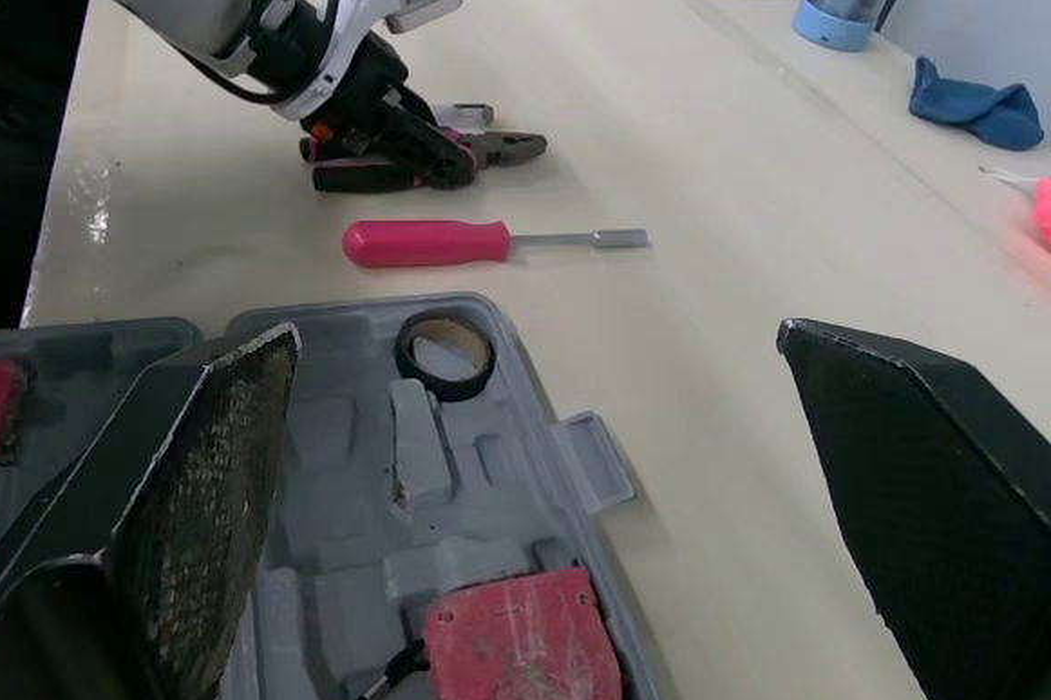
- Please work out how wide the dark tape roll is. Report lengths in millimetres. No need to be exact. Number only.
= 45
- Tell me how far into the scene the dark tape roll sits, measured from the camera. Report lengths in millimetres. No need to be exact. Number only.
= 324
